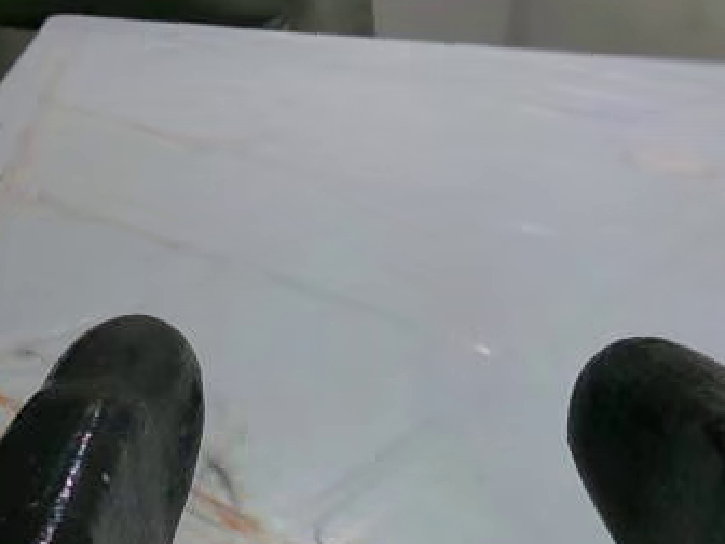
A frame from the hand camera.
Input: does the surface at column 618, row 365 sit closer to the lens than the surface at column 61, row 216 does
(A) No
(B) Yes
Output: B
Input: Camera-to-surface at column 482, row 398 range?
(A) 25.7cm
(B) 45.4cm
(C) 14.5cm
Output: A
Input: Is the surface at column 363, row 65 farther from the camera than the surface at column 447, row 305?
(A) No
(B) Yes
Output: B
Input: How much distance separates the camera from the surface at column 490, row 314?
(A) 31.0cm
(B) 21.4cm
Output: A
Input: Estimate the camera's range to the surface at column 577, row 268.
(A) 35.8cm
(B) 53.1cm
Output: A
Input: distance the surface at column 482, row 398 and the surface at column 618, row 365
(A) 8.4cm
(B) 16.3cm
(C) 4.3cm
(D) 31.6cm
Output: B
